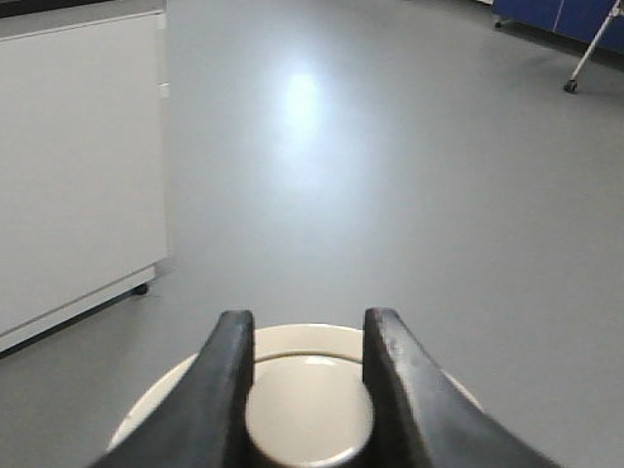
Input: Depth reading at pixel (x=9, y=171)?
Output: About 1.18 metres
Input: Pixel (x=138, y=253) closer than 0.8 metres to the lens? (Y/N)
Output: N
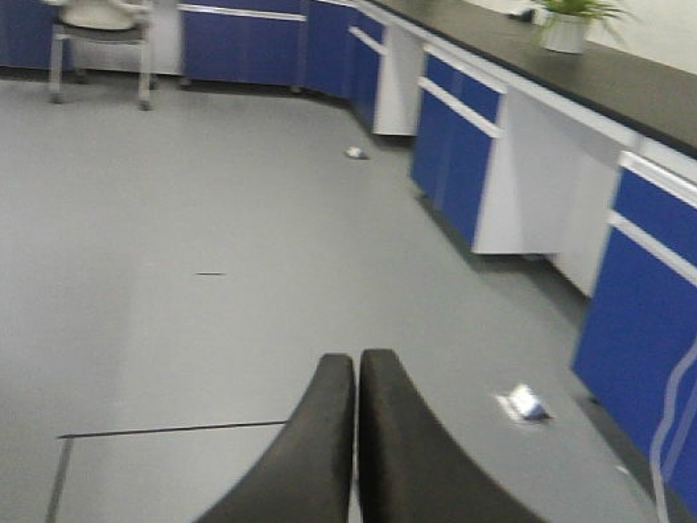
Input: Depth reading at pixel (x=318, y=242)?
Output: About 2.43 metres
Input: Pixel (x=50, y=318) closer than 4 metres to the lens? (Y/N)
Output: Y
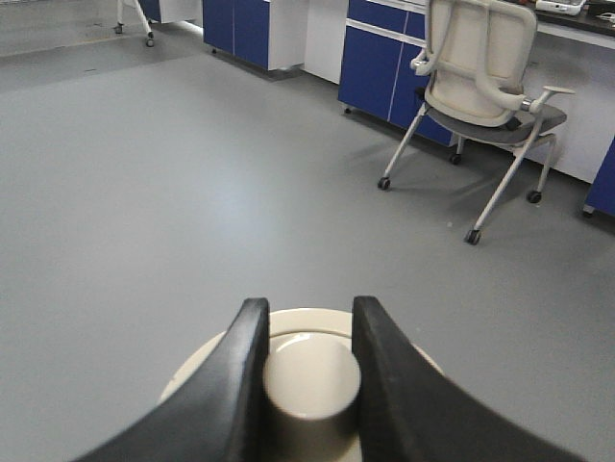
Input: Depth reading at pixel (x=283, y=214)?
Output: About 1.98 metres
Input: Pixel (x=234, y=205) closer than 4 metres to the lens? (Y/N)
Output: Y
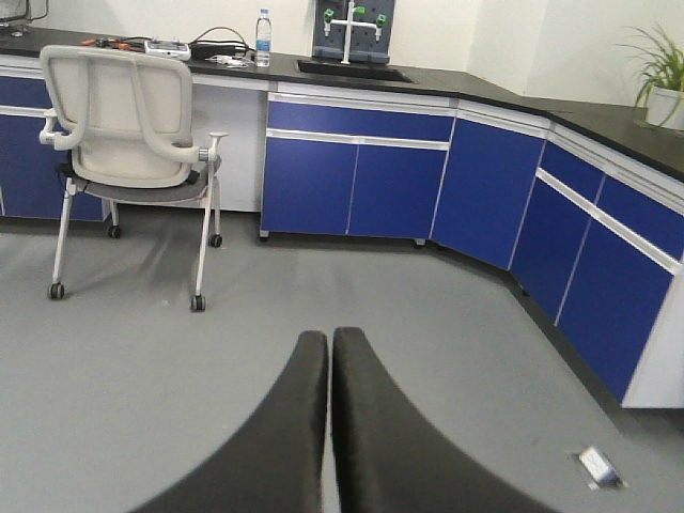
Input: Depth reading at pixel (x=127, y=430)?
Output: About 1.35 metres
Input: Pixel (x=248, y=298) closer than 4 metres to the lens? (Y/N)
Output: Y
